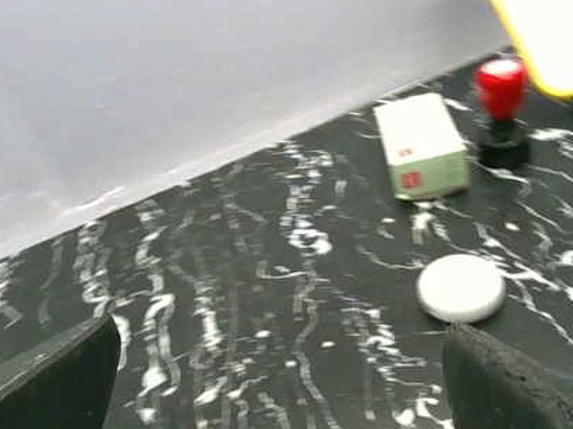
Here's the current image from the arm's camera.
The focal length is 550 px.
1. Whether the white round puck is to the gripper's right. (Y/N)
Y.
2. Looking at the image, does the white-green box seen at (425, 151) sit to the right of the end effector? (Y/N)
Y.
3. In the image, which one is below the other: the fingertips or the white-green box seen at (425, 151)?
The fingertips.
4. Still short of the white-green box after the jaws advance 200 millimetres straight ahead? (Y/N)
Y.
